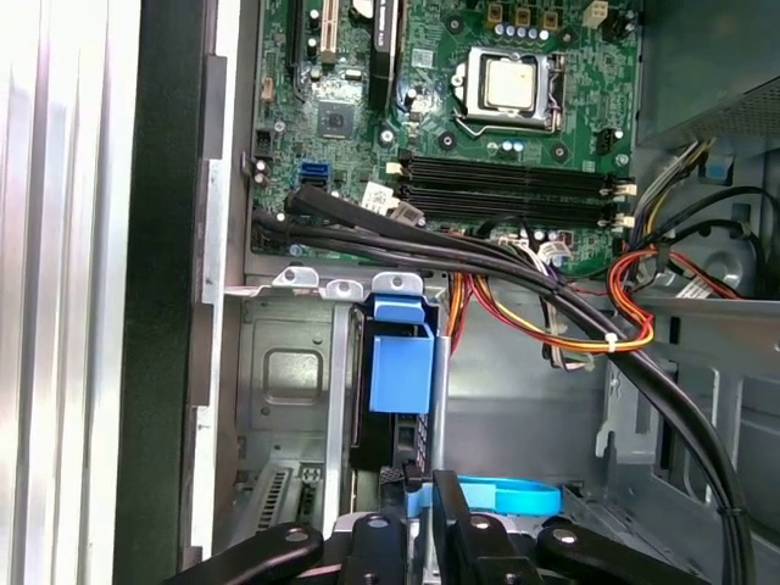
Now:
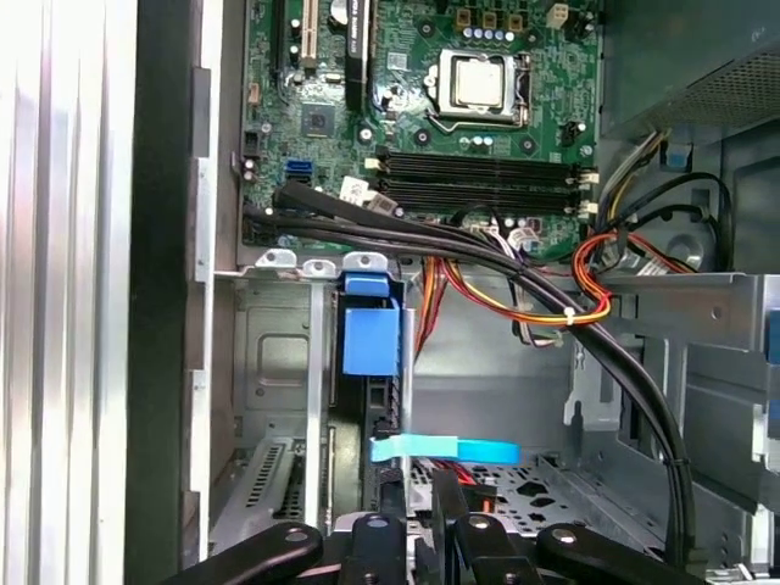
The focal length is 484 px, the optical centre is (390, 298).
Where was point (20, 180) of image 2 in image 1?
[12, 177]
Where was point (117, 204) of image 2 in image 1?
[117, 204]
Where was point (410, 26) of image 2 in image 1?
[437, 21]
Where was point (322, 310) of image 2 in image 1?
[346, 335]
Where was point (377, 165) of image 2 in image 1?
[399, 170]
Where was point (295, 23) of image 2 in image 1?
[314, 14]
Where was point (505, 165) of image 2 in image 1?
[535, 173]
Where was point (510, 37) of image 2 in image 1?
[544, 35]
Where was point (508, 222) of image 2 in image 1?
[538, 235]
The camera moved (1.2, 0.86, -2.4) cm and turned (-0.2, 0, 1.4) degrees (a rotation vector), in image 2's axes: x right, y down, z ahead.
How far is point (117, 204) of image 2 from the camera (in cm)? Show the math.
Same point in image 1: (117, 204)
Lens distortion: small
Corrected for the turn = (117, 204) rotated by (0.2, 0, -1.4) degrees = (115, 209)
Parallax in y = 209 − 204 = 5 px, too small to triangulate
Estimated depth ≈ 32.7 cm
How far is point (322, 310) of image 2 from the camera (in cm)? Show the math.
Same point in image 1: (346, 335)
Lens distortion: small
Corrected for the turn = (346, 335) rotated by (0.2, 0, -1.4) degrees = (347, 334)
Parallax in x = 347 − 322 = 25 px
Pixels from centre = 347 − 390 = -43 px
Depth = (focal length × move right − pixels from centre × move ahead) / parallax = (484 × 1.2 − (-43) × (-2.4)) / 25 = (580.8 − 103.2) / 25 = 477.6 / 25 = 19.1 cm
